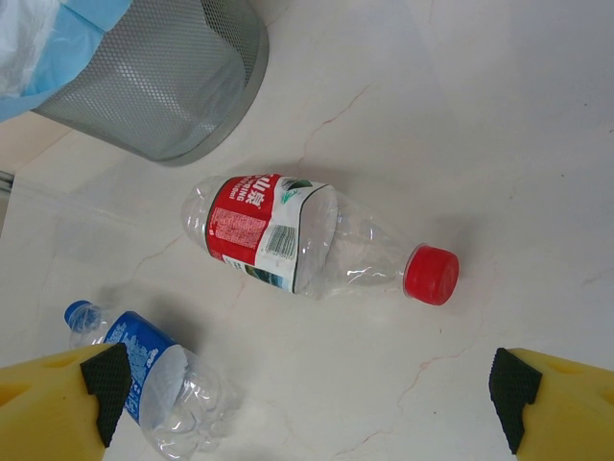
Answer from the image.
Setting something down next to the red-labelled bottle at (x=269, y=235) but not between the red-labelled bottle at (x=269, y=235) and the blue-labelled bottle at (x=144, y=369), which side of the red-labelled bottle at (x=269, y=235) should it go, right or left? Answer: Right
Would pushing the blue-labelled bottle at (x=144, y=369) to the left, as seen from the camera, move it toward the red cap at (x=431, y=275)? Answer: No
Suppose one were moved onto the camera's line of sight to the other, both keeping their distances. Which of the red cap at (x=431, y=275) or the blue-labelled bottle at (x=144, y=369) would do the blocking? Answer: The red cap
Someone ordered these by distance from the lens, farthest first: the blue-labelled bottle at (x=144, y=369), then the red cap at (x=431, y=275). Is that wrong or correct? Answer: Correct
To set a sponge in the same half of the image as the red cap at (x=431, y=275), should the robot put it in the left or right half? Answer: Right
